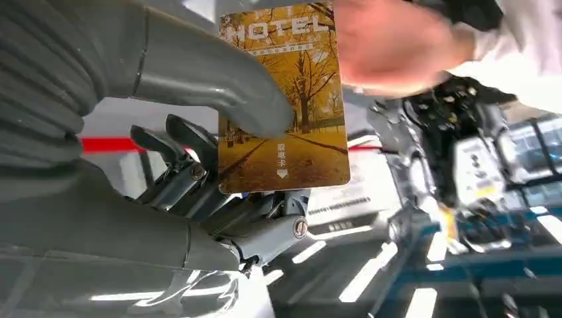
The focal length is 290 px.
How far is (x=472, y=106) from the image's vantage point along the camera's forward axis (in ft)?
5.496

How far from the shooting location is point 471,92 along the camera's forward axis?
1667 millimetres

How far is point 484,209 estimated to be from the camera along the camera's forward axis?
159.7 centimetres
